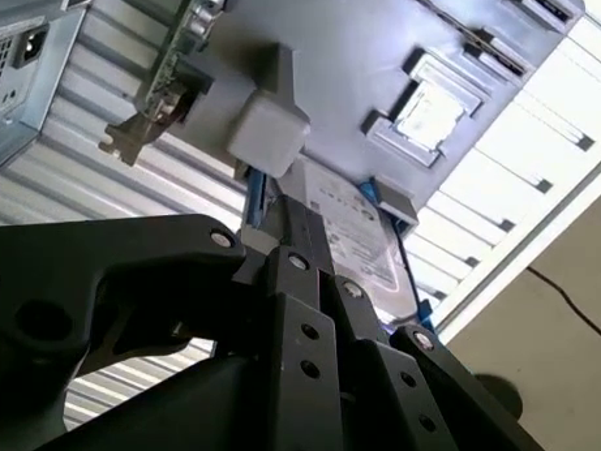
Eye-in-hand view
**Question:** What's farther from the viewpoint: pixel [476, 132] or pixel [275, 391]?
**Answer:** Pixel [476, 132]

**Question:** In terms of distance from the camera, does pixel [190, 243] exceed pixel [266, 115]? True or false?
**Answer:** False

**Question:** What's the z-distance of pixel [312, 366] from the camera? No need to be exact.
**Answer:** 0.08 m

**Question:** State how much farther from the camera pixel [456, 301] is than pixel [72, 67]. No need to be exact.
**Answer:** 0.11 m

**Question:** how far pixel [275, 391] from pixel [266, 115]
No need to be exact.
**Answer:** 0.16 m

